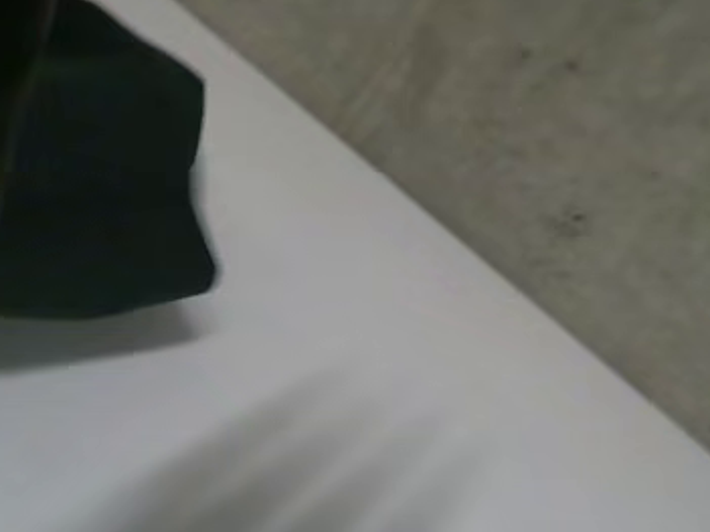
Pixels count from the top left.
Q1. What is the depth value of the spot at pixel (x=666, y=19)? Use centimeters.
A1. 57.2 centimeters

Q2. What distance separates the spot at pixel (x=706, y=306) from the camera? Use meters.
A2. 0.598 meters

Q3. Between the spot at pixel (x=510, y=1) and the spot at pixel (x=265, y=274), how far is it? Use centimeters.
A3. 31.7 centimeters

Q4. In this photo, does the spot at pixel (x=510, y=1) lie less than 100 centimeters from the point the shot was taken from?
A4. Yes

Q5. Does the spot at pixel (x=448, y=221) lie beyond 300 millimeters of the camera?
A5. Yes

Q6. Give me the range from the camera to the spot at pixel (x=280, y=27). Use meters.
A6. 0.724 meters

